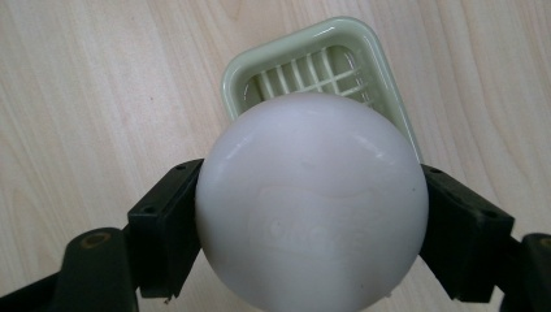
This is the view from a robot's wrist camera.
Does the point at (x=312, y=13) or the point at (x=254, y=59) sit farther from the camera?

point at (x=312, y=13)

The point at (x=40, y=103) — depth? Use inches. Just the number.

7.0

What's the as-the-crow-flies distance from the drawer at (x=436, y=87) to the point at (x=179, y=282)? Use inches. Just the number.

no drawer visible

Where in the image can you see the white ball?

(x=312, y=200)

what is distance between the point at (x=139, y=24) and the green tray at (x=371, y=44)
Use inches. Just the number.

5.5

